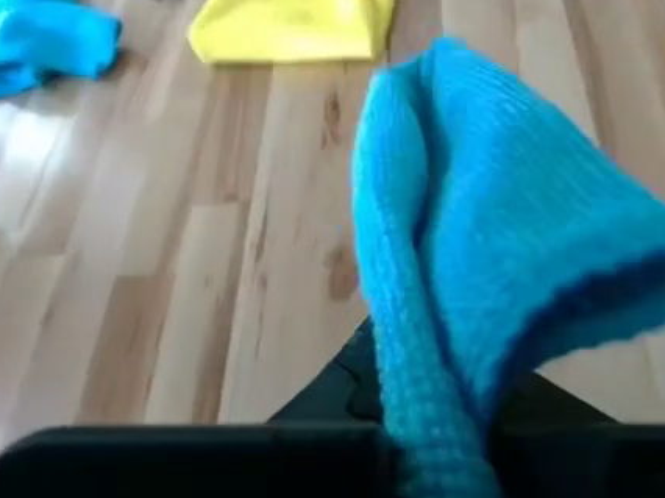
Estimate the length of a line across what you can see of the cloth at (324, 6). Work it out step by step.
Physical size ≈ 14.9 cm
Edges: (203, 6), (392, 6)
Apparent size = 392 - 203 = 189 px
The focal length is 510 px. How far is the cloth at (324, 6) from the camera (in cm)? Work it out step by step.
Distance from the camera = focal length × physical size / apparent size = 510 × 14.9 / 189 = 40.2 cm
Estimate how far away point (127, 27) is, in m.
0.46
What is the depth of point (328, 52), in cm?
38.1
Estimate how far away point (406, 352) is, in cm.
7.7
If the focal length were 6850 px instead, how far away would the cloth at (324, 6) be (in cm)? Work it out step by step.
Distance from the camera = focal length × physical size / apparent size = 6850 × 14.9 / 189 = 540.0 cm
